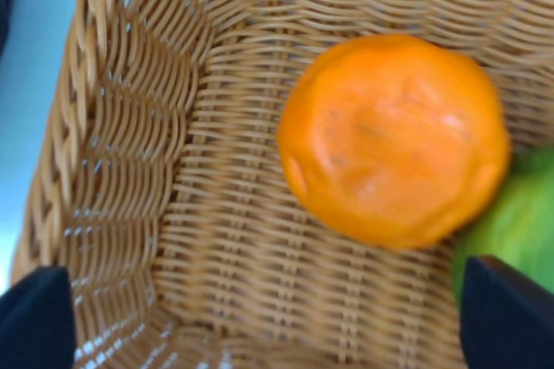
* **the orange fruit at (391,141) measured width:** 72 mm
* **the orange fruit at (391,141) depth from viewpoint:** 175 mm
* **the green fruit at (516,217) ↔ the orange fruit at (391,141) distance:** 45 mm
